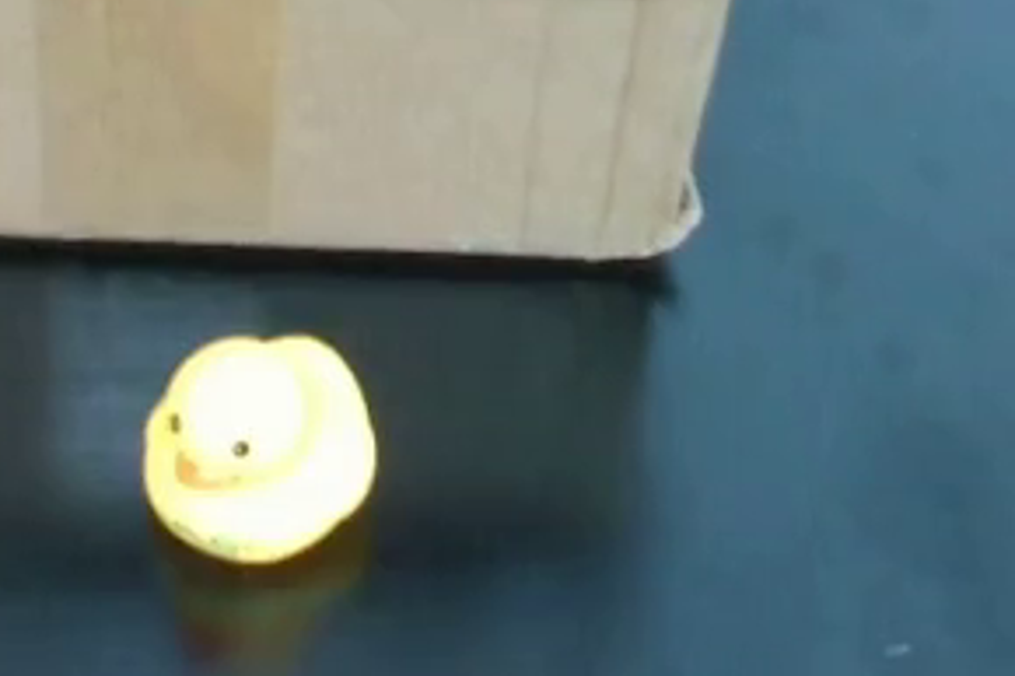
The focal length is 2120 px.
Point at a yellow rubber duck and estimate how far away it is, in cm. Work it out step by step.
Pixel: (260, 429)
Edge pixels: (145, 450), (376, 450)
Size in the image = 376 - 145 = 231 px
True size ≈ 4.6 cm
Distance from the camera = focal length × true size / size in the image = 2120 × 4.6 / 231 = 42.2 cm
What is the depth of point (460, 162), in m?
0.492
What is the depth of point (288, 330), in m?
0.489
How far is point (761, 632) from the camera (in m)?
0.438
